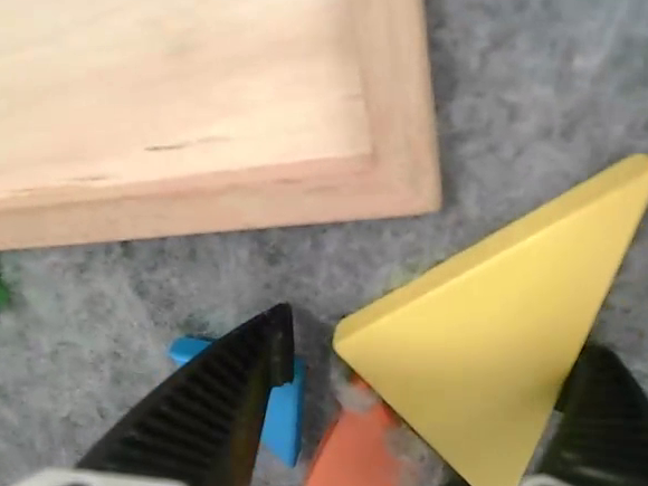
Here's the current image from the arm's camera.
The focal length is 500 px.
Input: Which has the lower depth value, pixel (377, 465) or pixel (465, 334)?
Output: pixel (465, 334)
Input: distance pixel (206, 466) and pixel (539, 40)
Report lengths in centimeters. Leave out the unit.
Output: 8.6
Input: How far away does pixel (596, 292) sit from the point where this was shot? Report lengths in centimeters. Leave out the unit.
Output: 9.2
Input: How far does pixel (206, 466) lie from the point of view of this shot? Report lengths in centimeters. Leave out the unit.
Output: 8.1
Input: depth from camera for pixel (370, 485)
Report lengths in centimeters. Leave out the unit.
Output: 13.3
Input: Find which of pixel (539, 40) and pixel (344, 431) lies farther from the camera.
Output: pixel (344, 431)
